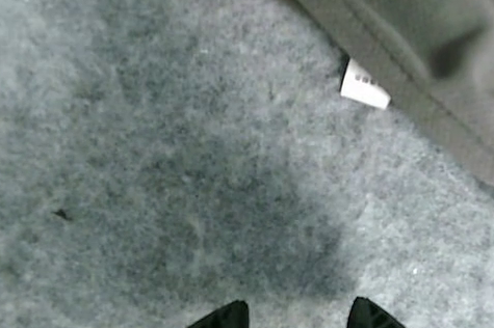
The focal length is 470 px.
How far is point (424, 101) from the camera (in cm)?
13.4
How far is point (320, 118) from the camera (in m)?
0.136
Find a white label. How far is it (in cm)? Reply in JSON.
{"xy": [366, 84], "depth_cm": 13.7}
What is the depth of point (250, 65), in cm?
13.6
